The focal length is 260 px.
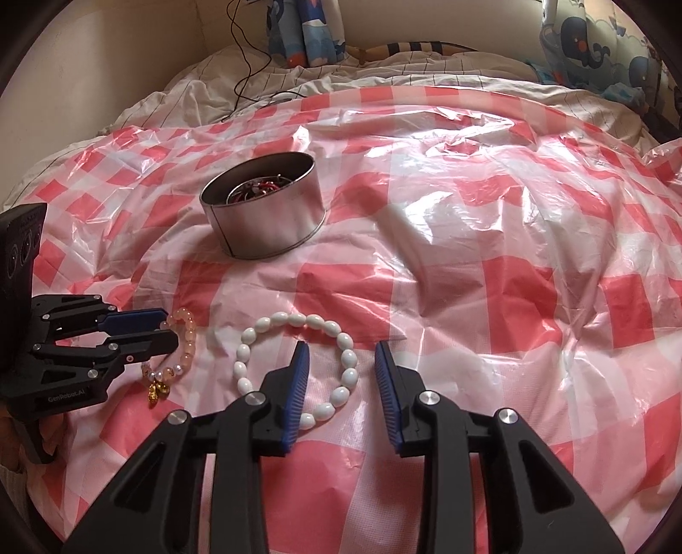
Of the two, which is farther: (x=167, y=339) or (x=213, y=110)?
(x=213, y=110)

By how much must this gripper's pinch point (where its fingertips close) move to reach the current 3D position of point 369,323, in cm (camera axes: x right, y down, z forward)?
(1.3, -1.7, 0.6)

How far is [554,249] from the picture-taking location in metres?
0.133

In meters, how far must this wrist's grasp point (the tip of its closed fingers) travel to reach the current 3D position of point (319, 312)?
0.029

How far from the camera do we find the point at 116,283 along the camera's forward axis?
0.703 ft

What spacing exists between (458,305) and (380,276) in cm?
4.9

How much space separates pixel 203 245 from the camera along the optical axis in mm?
205

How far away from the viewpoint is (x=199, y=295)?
0.166 m

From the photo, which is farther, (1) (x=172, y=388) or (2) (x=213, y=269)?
(2) (x=213, y=269)

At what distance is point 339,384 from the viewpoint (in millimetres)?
116

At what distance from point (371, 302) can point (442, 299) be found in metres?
0.040

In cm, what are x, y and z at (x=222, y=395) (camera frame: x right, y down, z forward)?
(-6.5, 5.9, 12.3)

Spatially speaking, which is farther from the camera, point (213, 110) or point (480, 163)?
point (213, 110)

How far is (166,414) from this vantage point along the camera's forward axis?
0.397 feet

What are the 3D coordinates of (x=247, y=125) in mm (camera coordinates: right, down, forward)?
(-184, -310, 414)

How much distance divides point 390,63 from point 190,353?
2.823 ft

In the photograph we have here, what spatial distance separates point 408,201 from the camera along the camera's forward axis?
0.183 metres

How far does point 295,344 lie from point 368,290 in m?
0.051

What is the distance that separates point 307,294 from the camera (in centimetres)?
15.0

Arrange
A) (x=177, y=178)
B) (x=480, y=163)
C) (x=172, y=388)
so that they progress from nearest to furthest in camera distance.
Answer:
(x=172, y=388), (x=480, y=163), (x=177, y=178)

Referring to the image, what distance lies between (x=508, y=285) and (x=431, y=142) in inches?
8.99

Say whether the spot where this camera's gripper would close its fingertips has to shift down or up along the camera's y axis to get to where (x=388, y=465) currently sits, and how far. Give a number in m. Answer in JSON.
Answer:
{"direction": "down", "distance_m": 0.029}

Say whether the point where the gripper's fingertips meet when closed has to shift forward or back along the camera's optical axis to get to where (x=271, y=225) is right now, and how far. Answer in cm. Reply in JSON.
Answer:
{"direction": "forward", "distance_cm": 4.9}

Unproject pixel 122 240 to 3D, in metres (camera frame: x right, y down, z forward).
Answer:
(-0.270, -0.056, 0.236)

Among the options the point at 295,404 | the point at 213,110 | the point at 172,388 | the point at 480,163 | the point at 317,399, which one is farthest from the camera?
the point at 213,110

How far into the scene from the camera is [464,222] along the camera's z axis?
0.515 feet

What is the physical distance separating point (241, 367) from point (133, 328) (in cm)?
9.9
